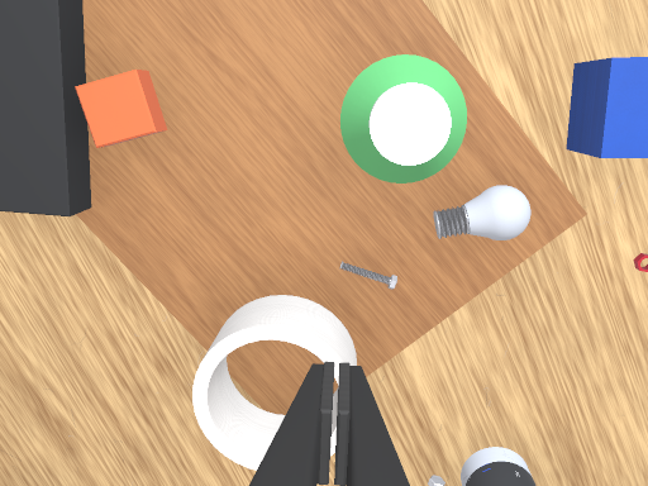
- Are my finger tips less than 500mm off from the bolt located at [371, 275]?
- yep
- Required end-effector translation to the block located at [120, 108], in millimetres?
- The move is 122mm to the left, 60mm up and 192mm forward.
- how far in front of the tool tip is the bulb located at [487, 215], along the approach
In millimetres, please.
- 182mm in the pointing direction.
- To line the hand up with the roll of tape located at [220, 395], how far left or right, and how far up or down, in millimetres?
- 74mm to the left and 110mm down should do it.
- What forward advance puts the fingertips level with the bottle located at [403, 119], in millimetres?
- 97mm forward.
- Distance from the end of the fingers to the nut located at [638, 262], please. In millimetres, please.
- About 266mm.
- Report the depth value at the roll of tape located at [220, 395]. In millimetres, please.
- Close to 339mm.
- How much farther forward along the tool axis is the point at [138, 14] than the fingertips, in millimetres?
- Approx. 212mm.
